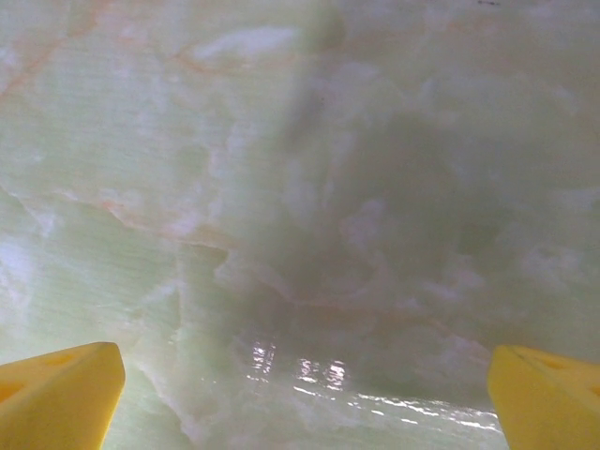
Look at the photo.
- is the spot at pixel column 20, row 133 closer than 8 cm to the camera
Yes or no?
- no
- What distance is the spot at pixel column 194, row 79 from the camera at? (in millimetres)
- It's 109 mm away.
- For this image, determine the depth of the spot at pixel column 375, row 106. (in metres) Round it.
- Its depth is about 0.10 m.
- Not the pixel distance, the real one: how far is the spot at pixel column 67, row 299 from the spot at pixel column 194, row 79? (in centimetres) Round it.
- Around 8 cm.
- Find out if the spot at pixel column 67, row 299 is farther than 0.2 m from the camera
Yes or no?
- no
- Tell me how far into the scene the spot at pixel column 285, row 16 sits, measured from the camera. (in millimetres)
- It's 103 mm away.
